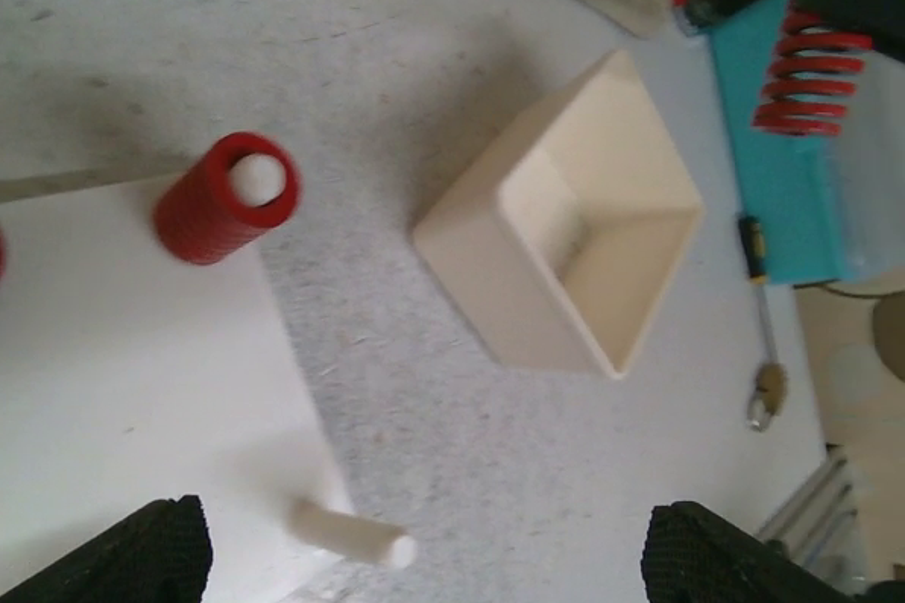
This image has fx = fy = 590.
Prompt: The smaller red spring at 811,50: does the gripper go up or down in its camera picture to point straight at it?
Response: up

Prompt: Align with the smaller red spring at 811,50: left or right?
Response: right

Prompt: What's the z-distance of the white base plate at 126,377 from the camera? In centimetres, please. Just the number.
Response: 19.3

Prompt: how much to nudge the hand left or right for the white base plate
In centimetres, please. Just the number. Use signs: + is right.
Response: -10.1

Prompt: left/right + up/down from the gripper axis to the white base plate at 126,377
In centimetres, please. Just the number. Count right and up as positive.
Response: -10.1, -2.7

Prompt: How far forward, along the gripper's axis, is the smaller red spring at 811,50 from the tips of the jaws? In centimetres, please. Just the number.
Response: 19.6

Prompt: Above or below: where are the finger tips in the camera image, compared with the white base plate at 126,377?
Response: below

